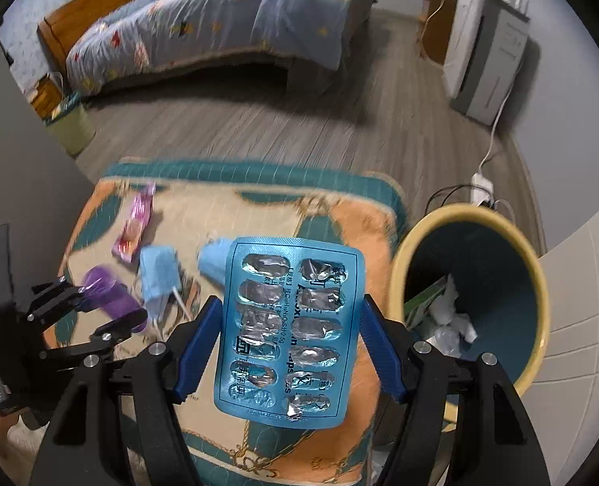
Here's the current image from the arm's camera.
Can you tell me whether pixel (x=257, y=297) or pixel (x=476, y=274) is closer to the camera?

Pixel (x=257, y=297).

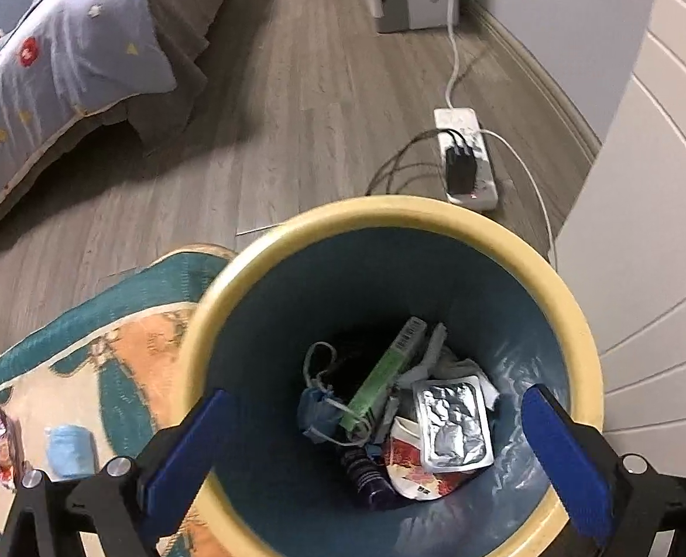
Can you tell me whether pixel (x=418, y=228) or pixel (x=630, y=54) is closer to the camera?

Pixel (x=418, y=228).

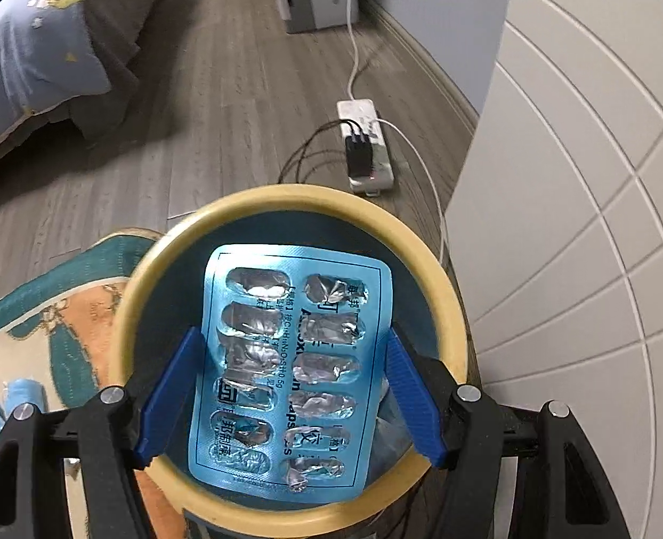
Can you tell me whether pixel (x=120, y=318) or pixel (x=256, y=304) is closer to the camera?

Pixel (x=256, y=304).

